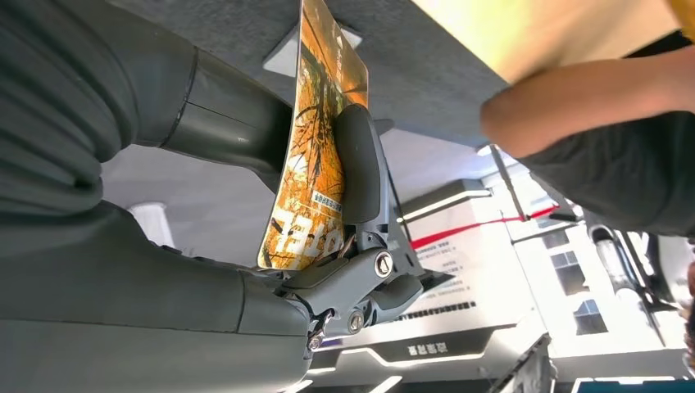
* **distance from camera to point (541, 70):** 407 mm
* **point (533, 67) observed depth:** 399 mm
* **point (693, 191) vs point (656, 260) nearer:** point (693, 191)
* **point (616, 160) z-depth:** 476 mm
